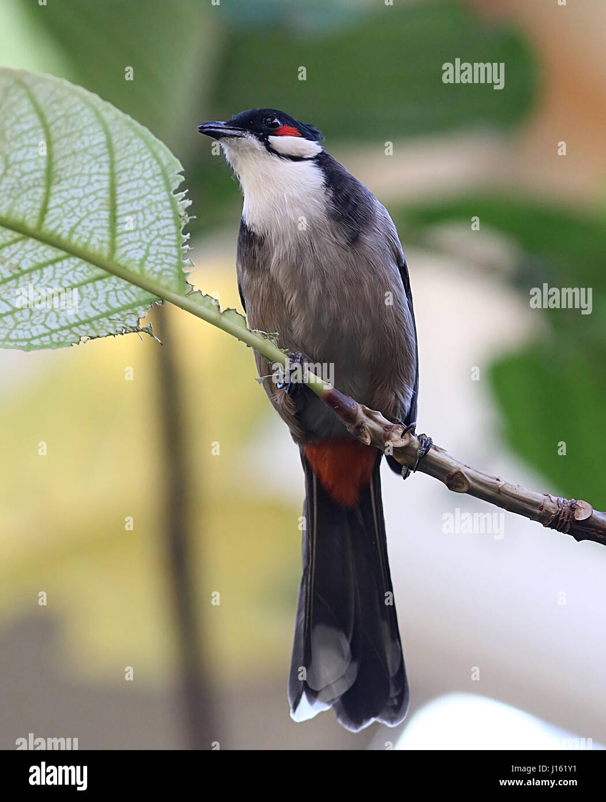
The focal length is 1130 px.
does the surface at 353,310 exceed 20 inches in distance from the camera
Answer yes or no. no
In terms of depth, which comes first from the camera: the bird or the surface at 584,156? the bird
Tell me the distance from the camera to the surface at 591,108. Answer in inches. approximately 17.1 inches
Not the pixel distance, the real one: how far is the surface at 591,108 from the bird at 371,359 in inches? approximately 6.5 inches
